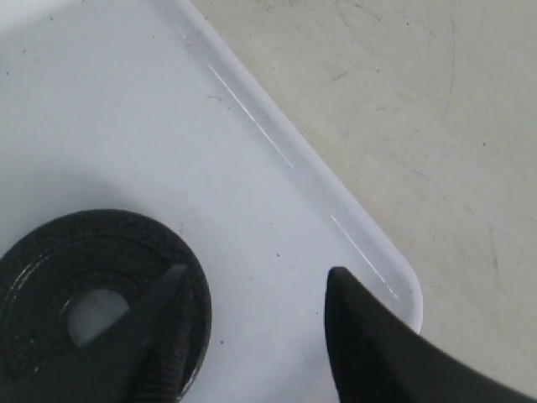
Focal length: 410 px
Tell me the sideways distance I'd have to cover to line up with the white tray @ (126, 110). Give it in centimetres.
=> 7.0 centimeters to the left
left shift needed to align gripper with the black plate @ (91, 303)? Yes or no?
=> yes
wrist camera: gripper needs up or down to point at the black plate @ (91, 303)?
=> down
